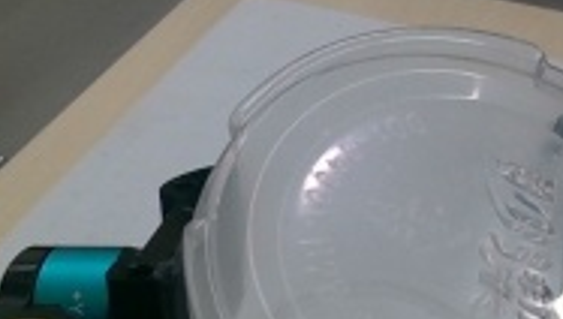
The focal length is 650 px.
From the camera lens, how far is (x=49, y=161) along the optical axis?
567 mm

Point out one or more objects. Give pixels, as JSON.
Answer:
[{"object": "cup", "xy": [462, 254]}]

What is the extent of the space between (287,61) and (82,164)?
0.206 meters

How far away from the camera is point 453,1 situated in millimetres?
706

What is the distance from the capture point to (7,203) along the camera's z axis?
0.532 metres

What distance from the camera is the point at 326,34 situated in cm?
64.8

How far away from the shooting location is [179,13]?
733mm

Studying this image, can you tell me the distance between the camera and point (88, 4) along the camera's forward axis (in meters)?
1.938

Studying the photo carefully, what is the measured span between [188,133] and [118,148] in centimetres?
5.7

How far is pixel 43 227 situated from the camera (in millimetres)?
493

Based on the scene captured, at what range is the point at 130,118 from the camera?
579 millimetres

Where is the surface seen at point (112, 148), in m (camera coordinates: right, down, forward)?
(-0.136, -0.008, 0.552)

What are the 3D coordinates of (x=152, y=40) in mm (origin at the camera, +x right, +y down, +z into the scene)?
(-130, -121, 694)
